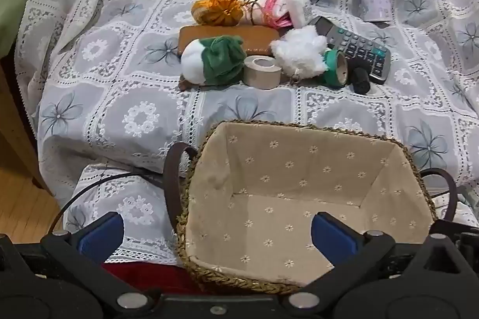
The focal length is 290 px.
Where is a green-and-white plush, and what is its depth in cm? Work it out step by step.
Location: (213, 61)
Endpoints: (180, 64), (244, 58)
Apparent size = sqrt((244 - 180)^2 + (64 - 58)^2) = 64 px
Real size: about 7.6 cm
Depth = focal length * real size / apparent size = 290 * 7.6 / 64 = 34.4 cm
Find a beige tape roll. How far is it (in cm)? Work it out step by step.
Location: (260, 73)
Endpoints: (243, 71), (281, 73)
Apparent size = sqrt((281 - 243)^2 + (73 - 71)^2) = 38 px
Real size: about 4.6 cm
Depth = focal length * real size / apparent size = 290 * 4.6 / 38 = 35.1 cm
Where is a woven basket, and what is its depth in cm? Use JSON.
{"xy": [259, 180], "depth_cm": 34.9}
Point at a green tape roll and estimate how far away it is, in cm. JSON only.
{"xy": [337, 73], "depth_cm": 33.7}
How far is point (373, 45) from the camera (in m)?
0.430
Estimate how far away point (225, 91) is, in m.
0.350
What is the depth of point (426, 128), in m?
0.314
